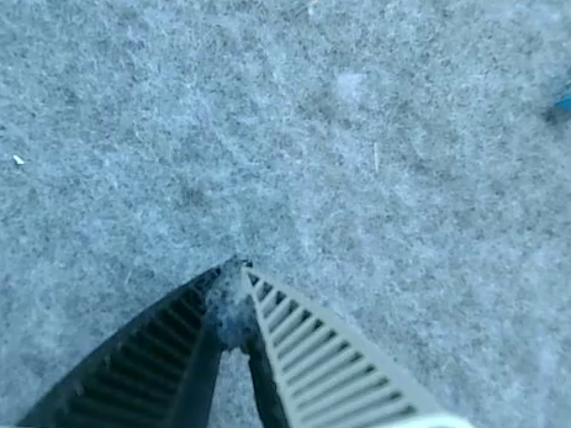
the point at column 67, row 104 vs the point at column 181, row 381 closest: the point at column 181, row 381
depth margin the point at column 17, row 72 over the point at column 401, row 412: 0.046 metres
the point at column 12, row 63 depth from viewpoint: 0.127 metres
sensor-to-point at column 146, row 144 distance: 0.129 metres
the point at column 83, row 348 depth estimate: 0.125 metres
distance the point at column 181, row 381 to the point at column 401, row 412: 0.036 metres
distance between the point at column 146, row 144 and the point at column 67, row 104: 0.021 metres
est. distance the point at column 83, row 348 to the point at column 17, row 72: 0.065 metres
